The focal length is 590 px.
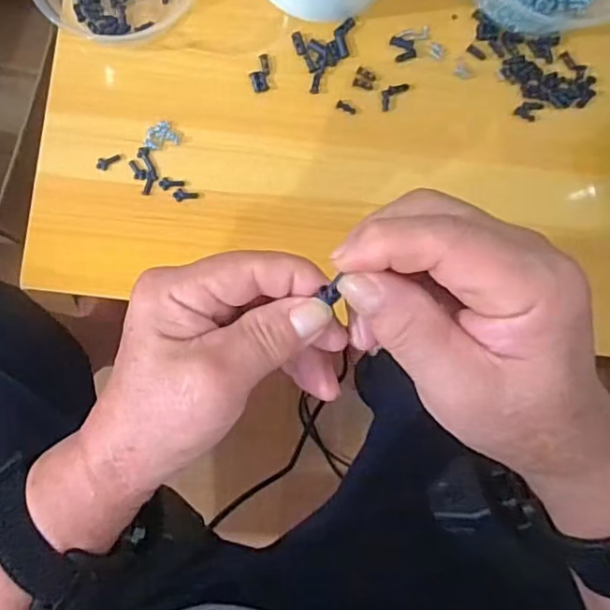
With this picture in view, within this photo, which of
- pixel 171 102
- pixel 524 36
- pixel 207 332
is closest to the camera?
pixel 207 332

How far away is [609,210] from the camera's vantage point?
0.517 metres

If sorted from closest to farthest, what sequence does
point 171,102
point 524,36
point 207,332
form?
point 207,332
point 171,102
point 524,36

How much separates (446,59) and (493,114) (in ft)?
0.190

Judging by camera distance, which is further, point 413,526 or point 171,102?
point 413,526

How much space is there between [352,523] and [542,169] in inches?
12.66

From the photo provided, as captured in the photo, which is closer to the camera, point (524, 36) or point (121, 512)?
point (121, 512)

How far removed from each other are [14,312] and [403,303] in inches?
14.78

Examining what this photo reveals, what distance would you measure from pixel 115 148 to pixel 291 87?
0.496 feet

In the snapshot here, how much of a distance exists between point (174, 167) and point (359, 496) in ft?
1.010

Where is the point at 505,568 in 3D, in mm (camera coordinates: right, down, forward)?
(133, 183, 481)

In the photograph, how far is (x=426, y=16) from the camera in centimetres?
49.0

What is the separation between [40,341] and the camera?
479 mm

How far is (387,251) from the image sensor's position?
0.220 metres

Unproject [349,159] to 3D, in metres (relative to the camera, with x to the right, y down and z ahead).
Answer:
(0.031, -0.117, 0.473)

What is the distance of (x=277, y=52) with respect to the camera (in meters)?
0.468

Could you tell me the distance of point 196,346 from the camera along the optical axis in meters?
0.234

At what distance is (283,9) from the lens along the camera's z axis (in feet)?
1.531

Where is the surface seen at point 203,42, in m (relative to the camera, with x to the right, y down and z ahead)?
(-0.085, -0.218, 0.460)

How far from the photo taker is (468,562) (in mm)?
492

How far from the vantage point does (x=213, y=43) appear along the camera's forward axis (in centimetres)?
46.1

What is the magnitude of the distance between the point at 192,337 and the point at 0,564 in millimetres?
128

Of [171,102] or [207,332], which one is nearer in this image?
[207,332]
